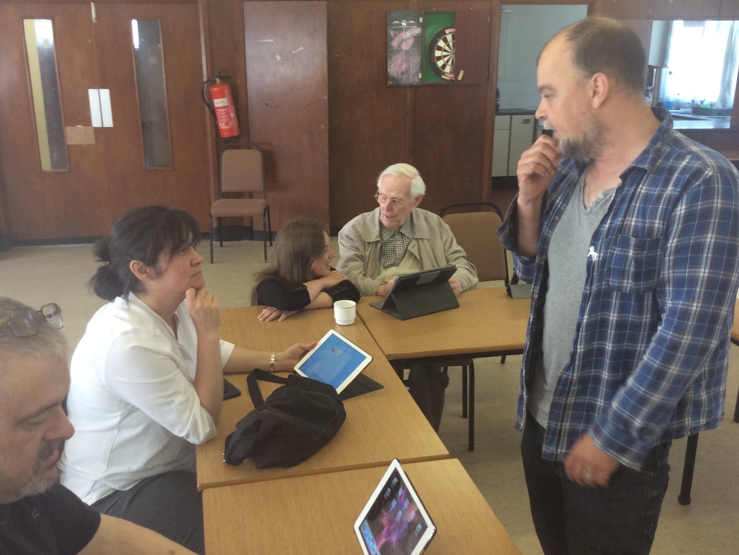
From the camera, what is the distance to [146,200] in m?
6.28

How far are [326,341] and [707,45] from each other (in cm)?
763

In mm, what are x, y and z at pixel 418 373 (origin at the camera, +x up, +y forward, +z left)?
(-397, 2591, -201)

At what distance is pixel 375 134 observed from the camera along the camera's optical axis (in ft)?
20.8

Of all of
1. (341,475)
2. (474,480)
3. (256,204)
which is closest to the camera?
(341,475)

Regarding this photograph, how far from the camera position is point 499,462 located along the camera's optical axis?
108 inches

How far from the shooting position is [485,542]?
1.26m

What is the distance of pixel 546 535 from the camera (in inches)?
67.4

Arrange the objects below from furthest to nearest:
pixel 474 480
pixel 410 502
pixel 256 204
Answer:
pixel 256 204
pixel 474 480
pixel 410 502

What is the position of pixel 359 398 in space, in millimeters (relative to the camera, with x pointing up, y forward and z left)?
(-357, 1842, 30)

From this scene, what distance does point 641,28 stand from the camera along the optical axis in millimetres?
6400

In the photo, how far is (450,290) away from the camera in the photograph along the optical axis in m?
2.64

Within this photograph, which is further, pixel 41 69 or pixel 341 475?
pixel 41 69

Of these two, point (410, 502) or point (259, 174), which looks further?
point (259, 174)

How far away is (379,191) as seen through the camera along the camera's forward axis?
10.00 feet

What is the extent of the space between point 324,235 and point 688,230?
169cm

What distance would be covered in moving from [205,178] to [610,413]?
5.60 m

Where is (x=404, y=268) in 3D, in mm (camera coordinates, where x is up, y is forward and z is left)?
(43, 3057, -173)

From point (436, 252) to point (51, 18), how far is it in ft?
15.4

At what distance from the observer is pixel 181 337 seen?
1.92 meters

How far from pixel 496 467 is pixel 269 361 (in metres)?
1.23

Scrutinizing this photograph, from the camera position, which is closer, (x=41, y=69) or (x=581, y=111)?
(x=581, y=111)

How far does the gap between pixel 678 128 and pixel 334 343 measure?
6.22 m
